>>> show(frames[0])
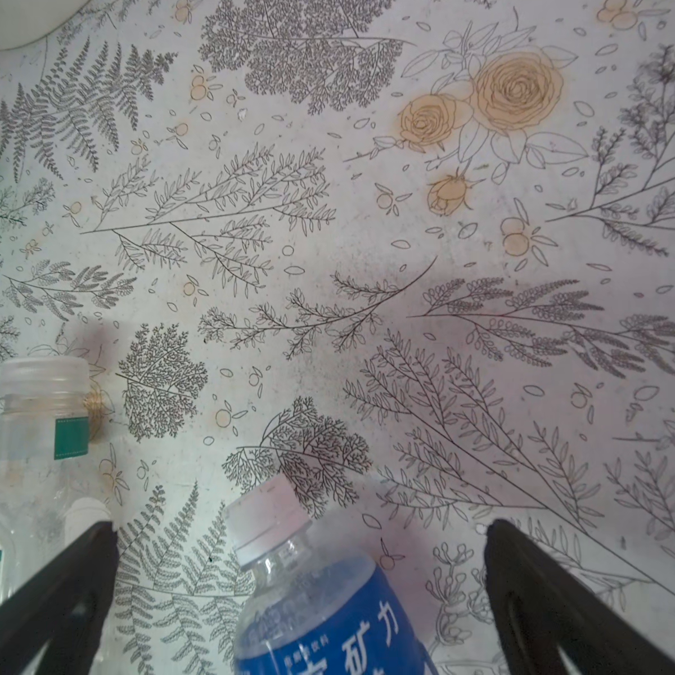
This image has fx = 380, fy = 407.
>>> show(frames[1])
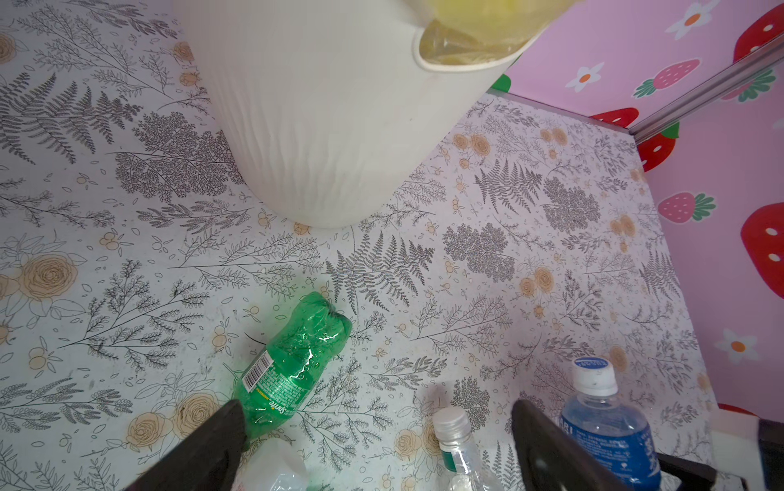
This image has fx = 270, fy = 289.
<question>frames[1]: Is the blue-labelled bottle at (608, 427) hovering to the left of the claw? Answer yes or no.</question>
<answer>no</answer>
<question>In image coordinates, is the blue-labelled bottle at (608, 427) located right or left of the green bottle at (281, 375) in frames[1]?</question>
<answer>right</answer>
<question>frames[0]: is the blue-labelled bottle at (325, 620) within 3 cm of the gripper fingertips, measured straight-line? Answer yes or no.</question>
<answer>no</answer>
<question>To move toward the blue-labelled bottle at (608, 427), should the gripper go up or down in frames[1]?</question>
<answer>down</answer>
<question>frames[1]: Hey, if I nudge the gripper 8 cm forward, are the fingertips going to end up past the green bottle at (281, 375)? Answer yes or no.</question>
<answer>no</answer>
